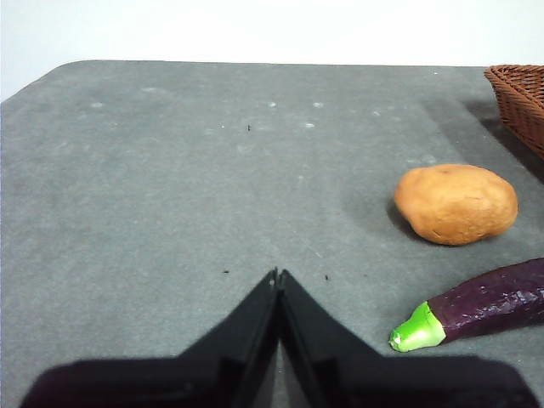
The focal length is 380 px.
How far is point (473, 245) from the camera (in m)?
0.308
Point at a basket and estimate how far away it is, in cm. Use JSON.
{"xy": [524, 95], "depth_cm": 41.3}
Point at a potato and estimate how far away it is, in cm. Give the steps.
Location: (456, 204)
Opposite edges: (456, 164), (456, 245)
Span in the image = 245 − 164 = 81 px
Real span ≈ 6.2 cm
Distance = focal length × real span ÷ span in the image = 380 × 6.2 ÷ 81 = 29.1 cm
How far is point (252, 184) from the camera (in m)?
0.372
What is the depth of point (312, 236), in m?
0.310
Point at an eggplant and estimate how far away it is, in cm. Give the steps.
Location: (501, 299)
Opposite edges: (462, 283), (474, 335)
Span in the image = √((474 − 462)² + (335 − 283)²) = 53 px
Real span ≈ 3.0 cm
Distance = focal length × real span ÷ span in the image = 380 × 3.0 ÷ 53 = 21.5 cm
